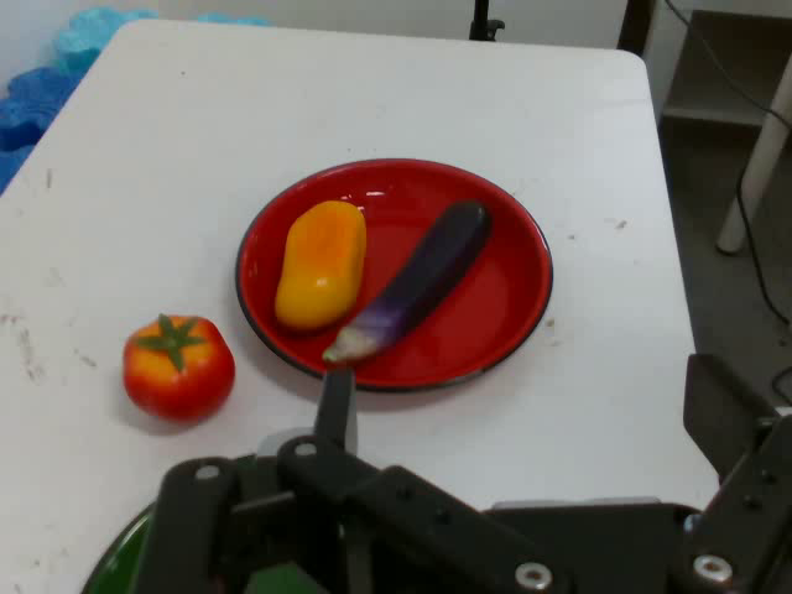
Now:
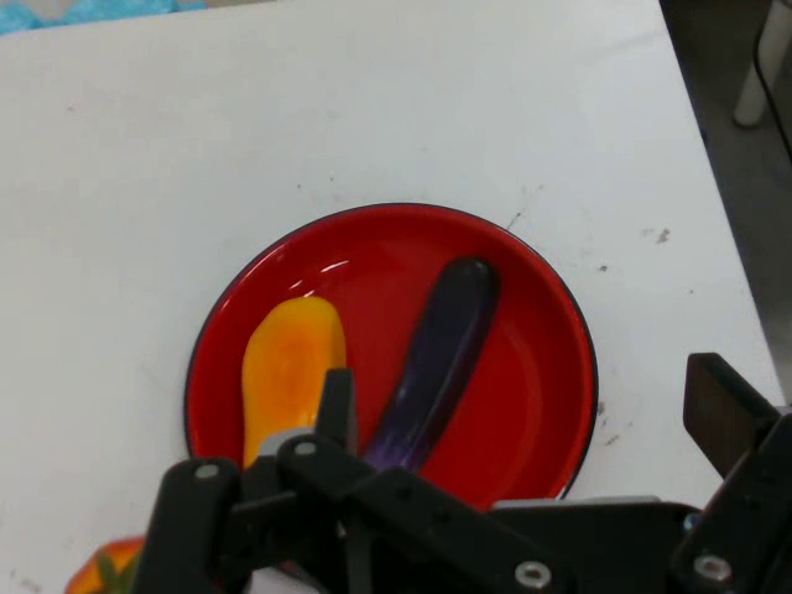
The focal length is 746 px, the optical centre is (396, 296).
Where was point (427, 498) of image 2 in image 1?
on the gripper
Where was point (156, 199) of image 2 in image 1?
[238, 134]
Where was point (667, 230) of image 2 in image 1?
[625, 221]
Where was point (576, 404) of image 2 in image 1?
[532, 304]
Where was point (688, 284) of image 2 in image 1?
[634, 257]
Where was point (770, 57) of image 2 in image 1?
[751, 191]
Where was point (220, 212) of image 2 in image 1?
[286, 151]
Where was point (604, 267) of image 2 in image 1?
[572, 237]
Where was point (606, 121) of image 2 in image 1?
[594, 147]
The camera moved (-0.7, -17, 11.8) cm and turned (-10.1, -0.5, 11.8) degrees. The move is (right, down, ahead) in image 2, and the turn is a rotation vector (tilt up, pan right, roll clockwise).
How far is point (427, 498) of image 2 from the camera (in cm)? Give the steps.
Match in image 1: it moves with the camera, so can't triangulate
Depth by eye ≈ 11.1 cm
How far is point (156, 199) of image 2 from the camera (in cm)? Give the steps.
Match in image 1: (238, 134)
Lens distortion: small
Corrected for the turn = (238, 134) rotated by (10.1, 0.5, -11.8) degrees = (192, 29)
Parallax in y = 29 - 199 = -170 px
Pixels from centre = 29 - 296 = -267 px
Depth = (focal length * move down - pixels from centre * move ahead) / parallax = (746 * (-17) - (-267) * 11.8) / (-170) = (-12682 - (-3150.6)) / (-170) = -9531.4 / (-170) = 56.1 cm
